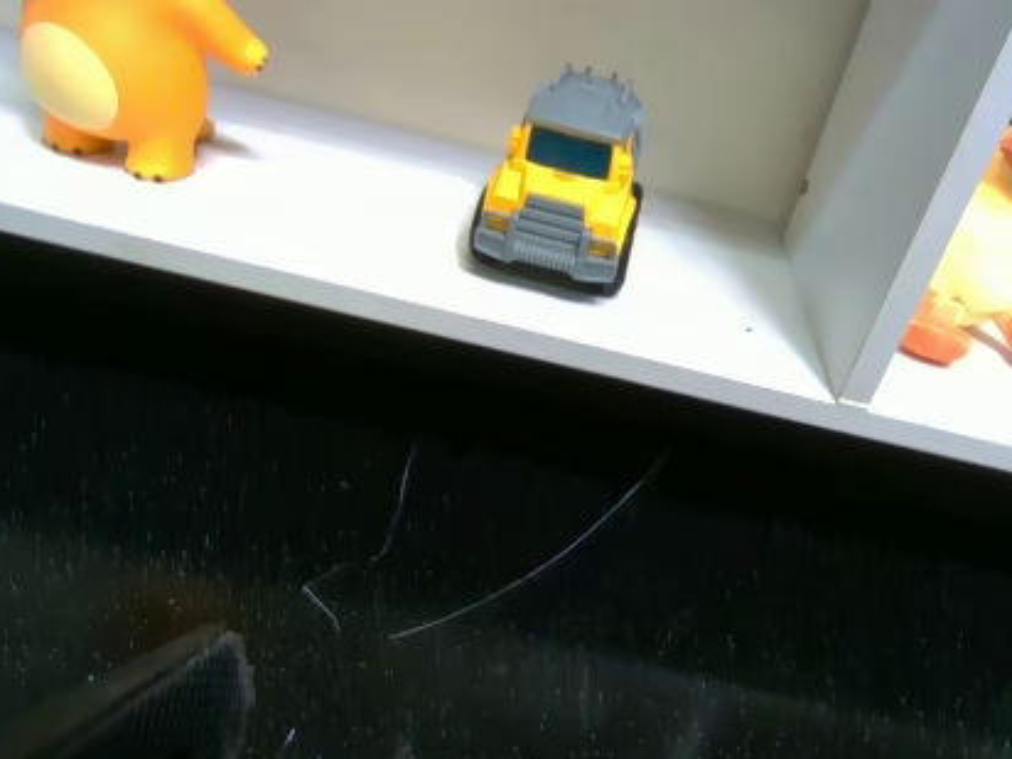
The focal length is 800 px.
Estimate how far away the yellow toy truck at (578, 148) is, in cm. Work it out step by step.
Real span ~ 7.3 cm
Edges: (543, 269), (599, 80)
Apparent span = sqrt((599 - 543)**2 + (269 - 80)**2) = 197 px
Distance = focal length * real span / apparent span = 800 * 7.3 / 197 = 29.6 cm
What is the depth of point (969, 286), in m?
0.343
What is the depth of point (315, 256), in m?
0.301
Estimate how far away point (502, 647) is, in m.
0.291
